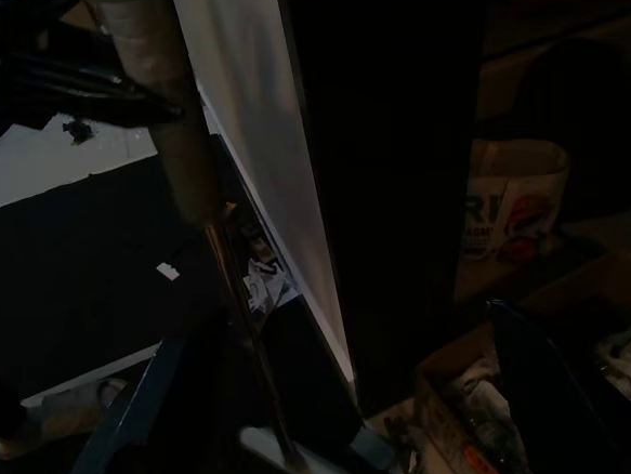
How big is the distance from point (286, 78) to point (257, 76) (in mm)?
157

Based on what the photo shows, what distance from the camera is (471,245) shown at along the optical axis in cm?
89.8

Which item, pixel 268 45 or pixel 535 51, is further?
pixel 535 51

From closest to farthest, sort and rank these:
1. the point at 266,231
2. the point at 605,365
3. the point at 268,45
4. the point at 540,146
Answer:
the point at 268,45 < the point at 605,365 < the point at 540,146 < the point at 266,231

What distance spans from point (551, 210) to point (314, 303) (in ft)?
1.676

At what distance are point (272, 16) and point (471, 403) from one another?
60.1 cm

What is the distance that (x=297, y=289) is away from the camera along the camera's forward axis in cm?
100.5

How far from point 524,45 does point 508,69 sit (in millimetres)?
76

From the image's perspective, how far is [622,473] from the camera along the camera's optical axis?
0.065 m

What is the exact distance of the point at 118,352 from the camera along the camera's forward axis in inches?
39.56

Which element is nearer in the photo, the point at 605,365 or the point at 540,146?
the point at 605,365

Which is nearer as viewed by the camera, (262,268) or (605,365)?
(605,365)

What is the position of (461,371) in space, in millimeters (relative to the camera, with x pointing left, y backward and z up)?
(-249, -735, -229)

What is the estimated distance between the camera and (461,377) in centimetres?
72.3

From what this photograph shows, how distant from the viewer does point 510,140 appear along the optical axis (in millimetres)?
922

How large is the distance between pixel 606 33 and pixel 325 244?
0.903m

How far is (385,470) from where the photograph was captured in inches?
28.21

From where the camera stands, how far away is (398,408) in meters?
0.779

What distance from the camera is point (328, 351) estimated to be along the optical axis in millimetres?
892

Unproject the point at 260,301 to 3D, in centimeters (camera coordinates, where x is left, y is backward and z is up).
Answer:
(12.3, -98.4, -14.6)

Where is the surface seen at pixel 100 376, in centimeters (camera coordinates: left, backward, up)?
(47.7, -97.0, -30.9)

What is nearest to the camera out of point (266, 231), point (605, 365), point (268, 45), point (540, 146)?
point (268, 45)

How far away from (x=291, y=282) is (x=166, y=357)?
0.954 meters
